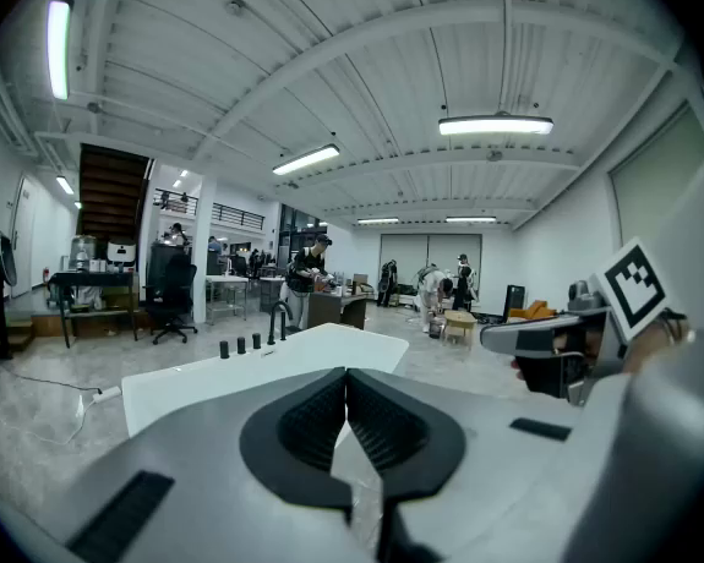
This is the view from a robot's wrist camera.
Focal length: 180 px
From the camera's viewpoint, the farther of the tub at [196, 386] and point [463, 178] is point [463, 178].
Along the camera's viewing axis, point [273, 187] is 3.83 metres out.
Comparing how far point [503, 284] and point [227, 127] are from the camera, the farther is point [503, 284].
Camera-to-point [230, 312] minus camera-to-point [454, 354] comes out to 1.01 metres.
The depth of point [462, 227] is 5.08 metres.
